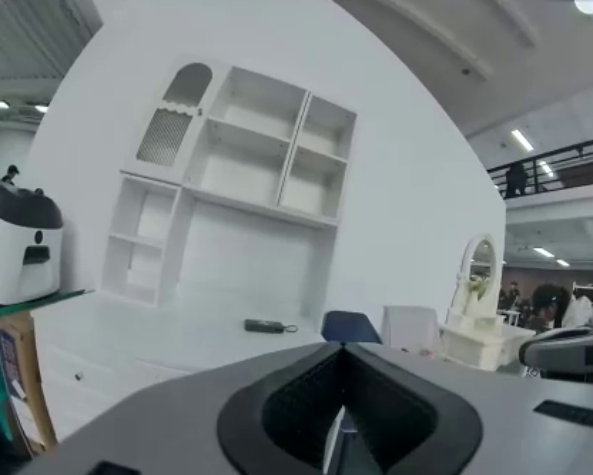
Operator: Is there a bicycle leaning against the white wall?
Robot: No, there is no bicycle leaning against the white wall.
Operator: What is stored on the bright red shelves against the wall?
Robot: The shelves against the wall are white, not red, and they look empty.
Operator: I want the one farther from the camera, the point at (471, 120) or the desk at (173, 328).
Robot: The point at (471, 120).
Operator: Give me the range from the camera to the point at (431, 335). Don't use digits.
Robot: One hundred twenty-five centimetres.
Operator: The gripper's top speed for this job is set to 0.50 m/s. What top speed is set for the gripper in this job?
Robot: The gripper's top speed is set to 0.50 m/s.
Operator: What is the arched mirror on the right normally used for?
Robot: Looking at your reflection
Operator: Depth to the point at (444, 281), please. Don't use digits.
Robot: One hundred forty-one centimetres.
